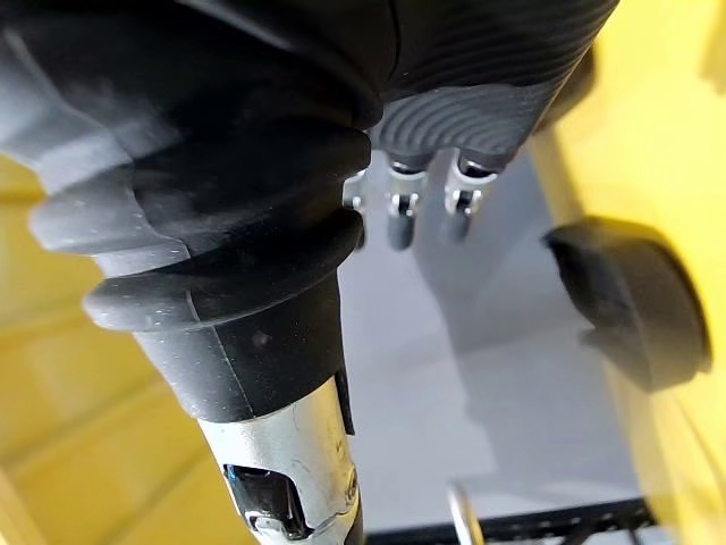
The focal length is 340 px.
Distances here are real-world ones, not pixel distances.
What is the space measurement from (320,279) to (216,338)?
25 mm

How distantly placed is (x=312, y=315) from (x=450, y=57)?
2.37 inches

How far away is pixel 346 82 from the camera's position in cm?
5.8

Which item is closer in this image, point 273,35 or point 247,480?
point 273,35

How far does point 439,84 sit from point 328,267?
48 millimetres

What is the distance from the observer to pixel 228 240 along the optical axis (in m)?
0.061

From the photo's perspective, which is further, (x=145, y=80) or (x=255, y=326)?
(x=255, y=326)

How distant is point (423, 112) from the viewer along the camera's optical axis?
3.35 inches

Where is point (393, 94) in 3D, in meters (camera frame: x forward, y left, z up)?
(0.074, -0.009, 0.041)

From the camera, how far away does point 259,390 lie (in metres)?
0.078

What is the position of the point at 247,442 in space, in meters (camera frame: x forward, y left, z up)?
(0.085, 0.026, -0.039)

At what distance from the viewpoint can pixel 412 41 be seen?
0.062 metres

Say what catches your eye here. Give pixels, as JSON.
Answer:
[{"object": "housing", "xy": [630, 300]}]

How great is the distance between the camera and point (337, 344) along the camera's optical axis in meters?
0.088

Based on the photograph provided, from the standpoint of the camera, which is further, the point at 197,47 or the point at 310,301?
the point at 310,301

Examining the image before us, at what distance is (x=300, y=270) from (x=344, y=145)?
0.024m

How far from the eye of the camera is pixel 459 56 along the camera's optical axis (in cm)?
6.9

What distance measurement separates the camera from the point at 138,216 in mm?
52
